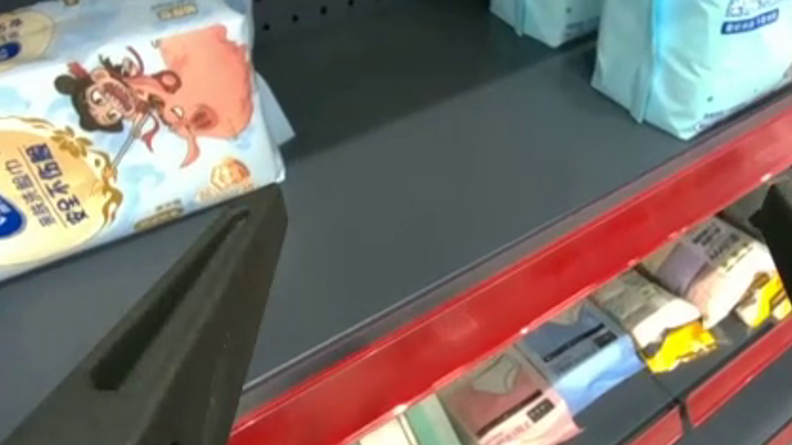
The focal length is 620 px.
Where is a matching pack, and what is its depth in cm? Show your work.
Position in the image: (55, 125)
Opposite edges: (23, 8), (88, 249)
Apparent size = sqrt((88 - 23)^2 + (249 - 8)^2) = 250 px
True size: about 12.1 cm
Distance from the camera = focal length * true size / apparent size = 620 * 12.1 / 250 = 30.0 cm
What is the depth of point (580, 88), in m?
0.445
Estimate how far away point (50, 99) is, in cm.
27.9
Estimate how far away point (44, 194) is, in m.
0.296
